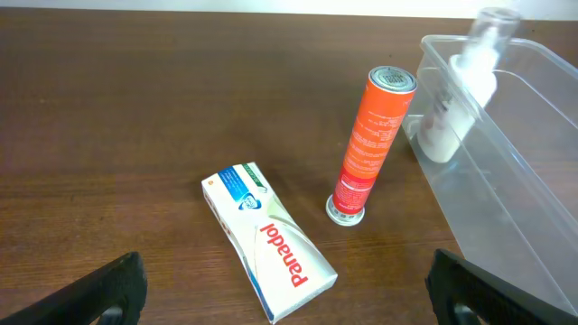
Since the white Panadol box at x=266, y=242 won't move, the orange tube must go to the left in the image to meet it.
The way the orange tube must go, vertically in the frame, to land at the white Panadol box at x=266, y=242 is down.
